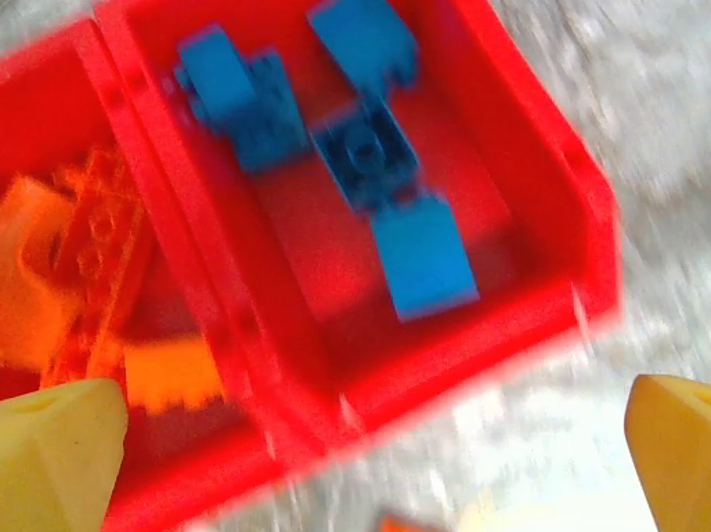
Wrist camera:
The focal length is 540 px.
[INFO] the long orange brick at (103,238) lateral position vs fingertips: left: 11.4 centimeters
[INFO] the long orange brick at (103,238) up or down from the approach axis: down
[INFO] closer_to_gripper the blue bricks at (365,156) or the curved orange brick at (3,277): the blue bricks
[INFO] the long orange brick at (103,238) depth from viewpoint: 22.9 centimeters
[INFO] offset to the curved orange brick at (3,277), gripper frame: left: 15.0 centimeters / down: 4.9 centimeters / forward: 11.5 centimeters
